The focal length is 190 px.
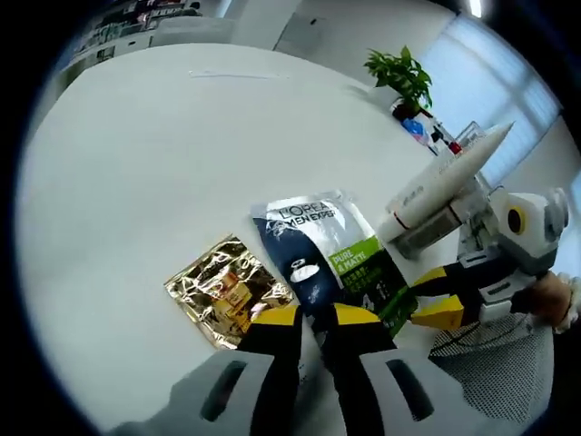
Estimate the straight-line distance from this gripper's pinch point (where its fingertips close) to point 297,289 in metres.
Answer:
0.009

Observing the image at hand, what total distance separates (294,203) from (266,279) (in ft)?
0.25

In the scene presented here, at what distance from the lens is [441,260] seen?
253 mm

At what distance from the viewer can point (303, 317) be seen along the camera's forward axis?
0.12 meters

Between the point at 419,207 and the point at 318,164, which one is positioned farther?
the point at 318,164

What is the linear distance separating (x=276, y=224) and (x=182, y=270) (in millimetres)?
80

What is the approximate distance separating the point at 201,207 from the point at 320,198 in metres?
0.11

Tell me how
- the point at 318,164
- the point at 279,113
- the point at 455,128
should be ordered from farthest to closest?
1. the point at 455,128
2. the point at 279,113
3. the point at 318,164

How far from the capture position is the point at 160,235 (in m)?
0.10

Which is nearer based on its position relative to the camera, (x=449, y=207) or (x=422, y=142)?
(x=449, y=207)

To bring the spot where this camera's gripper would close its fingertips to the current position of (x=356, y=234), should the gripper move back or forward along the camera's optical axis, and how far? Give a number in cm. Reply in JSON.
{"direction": "forward", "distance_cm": 5.4}

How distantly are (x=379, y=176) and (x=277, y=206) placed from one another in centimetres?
20.1

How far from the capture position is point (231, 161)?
0.17 metres

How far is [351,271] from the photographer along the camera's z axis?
0.15 metres

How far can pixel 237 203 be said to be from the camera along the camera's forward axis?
0.15 m

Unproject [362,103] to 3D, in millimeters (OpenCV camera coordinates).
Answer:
(208, -465, 617)

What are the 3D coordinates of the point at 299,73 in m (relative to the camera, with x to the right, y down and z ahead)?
(-0.034, -0.522, 0.517)

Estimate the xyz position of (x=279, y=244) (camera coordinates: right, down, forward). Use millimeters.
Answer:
(-22, 16, 142)

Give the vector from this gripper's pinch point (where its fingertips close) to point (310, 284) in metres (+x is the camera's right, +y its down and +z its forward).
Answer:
(0.003, -0.006, 0.010)

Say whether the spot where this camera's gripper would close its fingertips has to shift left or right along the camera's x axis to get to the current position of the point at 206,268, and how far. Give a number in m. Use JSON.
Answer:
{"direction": "left", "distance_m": 0.064}

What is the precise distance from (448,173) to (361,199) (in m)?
0.11

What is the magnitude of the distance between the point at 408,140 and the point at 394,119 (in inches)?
9.27

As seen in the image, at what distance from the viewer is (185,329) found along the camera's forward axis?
84 mm

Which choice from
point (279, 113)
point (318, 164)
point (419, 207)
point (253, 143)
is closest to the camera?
point (419, 207)

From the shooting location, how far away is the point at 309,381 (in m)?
0.10

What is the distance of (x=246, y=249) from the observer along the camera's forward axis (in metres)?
0.13

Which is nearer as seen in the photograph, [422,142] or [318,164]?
[318,164]
